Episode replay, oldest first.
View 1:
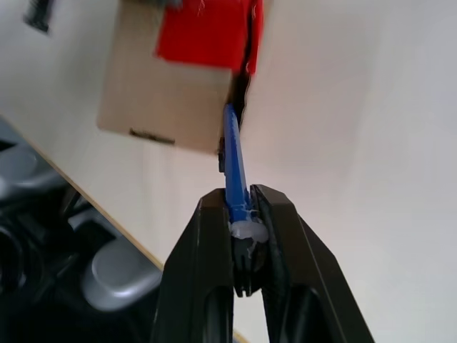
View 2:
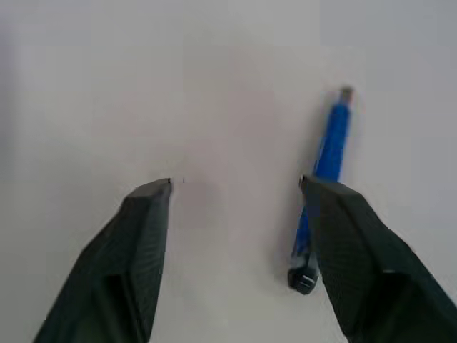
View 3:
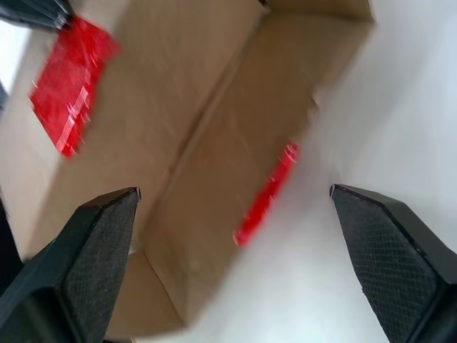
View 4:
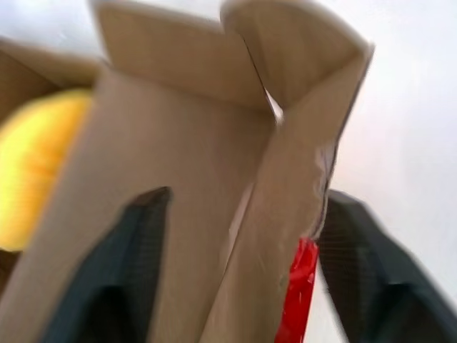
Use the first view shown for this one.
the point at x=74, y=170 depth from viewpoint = 27.9 cm
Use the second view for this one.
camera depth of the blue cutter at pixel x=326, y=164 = 14.7 cm
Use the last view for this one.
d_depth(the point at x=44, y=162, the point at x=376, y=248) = 8.6 cm
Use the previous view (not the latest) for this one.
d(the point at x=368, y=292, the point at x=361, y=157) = 4.8 cm
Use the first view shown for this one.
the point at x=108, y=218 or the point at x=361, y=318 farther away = The point at x=108, y=218
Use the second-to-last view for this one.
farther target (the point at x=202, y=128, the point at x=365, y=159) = The point at x=202, y=128
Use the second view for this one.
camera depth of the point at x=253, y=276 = 12.5 cm
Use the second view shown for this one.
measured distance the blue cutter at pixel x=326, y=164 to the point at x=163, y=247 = 9.8 cm
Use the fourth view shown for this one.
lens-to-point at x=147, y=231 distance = 7.2 cm
